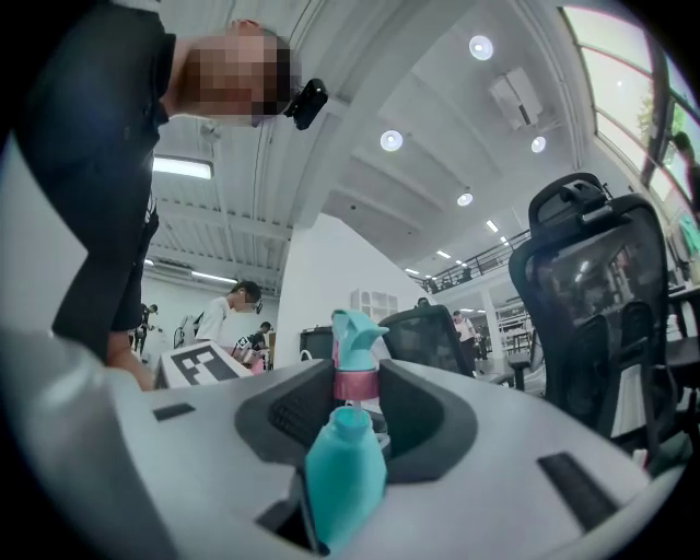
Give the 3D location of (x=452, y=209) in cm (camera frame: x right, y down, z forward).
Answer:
(331.5, -241.3, 506.1)

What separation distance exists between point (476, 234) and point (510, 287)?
2111 millimetres

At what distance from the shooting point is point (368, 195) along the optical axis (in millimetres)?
4539

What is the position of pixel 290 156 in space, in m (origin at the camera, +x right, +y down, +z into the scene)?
(-0.705, -1.287, 1.446)

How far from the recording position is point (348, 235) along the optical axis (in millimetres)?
3684

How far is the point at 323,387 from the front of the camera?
0.094 m

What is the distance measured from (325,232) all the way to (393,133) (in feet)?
8.688

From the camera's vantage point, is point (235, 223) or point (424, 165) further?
point (424, 165)

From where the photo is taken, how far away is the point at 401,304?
365.3cm

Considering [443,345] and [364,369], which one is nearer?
[364,369]

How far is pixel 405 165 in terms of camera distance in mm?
3741

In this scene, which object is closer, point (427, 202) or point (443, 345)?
point (443, 345)

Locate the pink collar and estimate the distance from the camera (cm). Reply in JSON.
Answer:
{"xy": [356, 383], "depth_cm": 9.9}

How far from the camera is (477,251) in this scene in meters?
4.971

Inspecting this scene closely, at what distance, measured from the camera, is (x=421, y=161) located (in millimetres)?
3610

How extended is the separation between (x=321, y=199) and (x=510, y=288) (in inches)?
217.20

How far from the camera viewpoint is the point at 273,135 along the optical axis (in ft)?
3.930

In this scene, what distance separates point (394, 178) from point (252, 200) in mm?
3636
